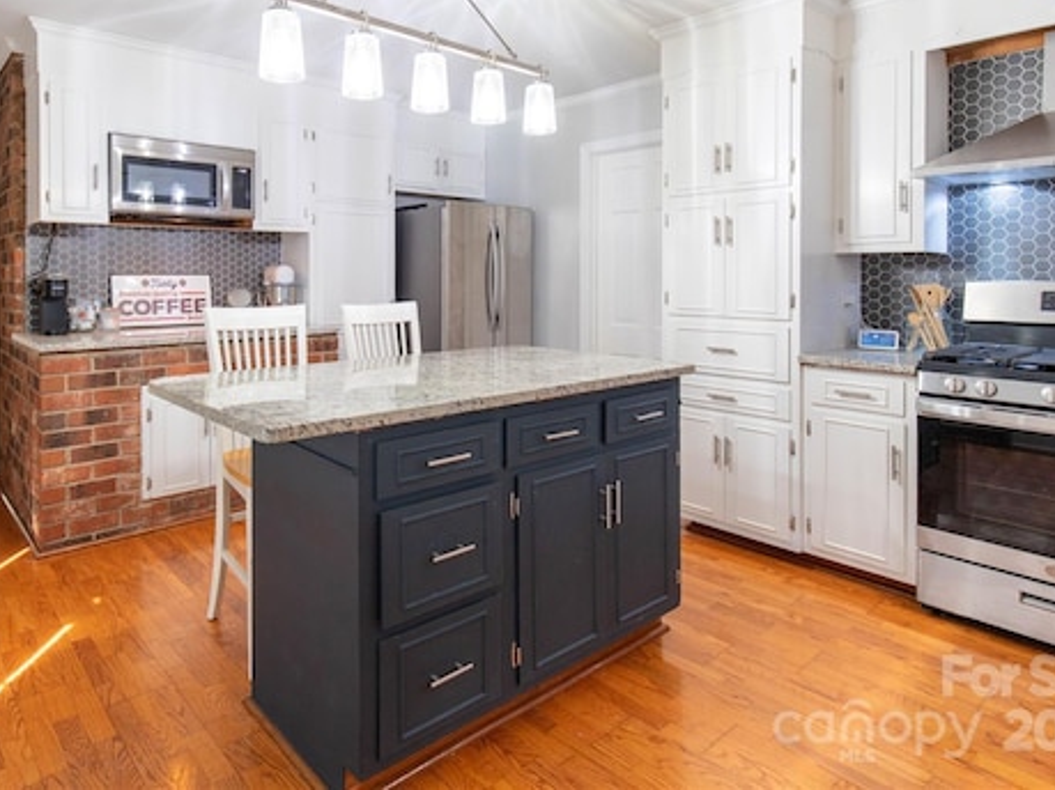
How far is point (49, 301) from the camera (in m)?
3.496
